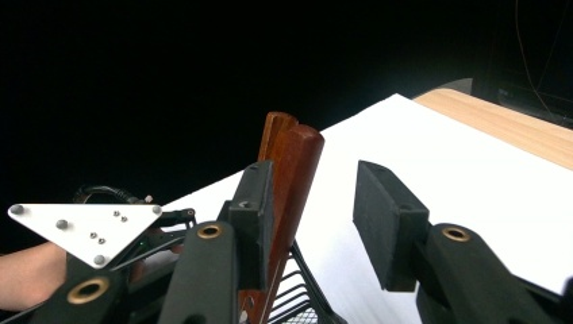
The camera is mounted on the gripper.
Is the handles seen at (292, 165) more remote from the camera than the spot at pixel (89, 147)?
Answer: No.
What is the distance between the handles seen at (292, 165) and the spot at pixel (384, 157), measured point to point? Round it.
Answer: The segment joining the handles seen at (292, 165) and the spot at pixel (384, 157) has a length of 27 centimeters.
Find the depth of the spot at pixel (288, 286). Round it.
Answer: From the lens, the spot at pixel (288, 286) is about 29 centimeters away.
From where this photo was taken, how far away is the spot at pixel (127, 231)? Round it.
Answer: The estimated depth of the spot at pixel (127, 231) from the camera is 21 centimeters.
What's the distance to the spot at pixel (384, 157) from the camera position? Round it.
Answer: The distance from the camera to the spot at pixel (384, 157) is 38 centimeters.
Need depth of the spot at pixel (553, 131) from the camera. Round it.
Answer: The range from the camera to the spot at pixel (553, 131) is 37 centimeters.
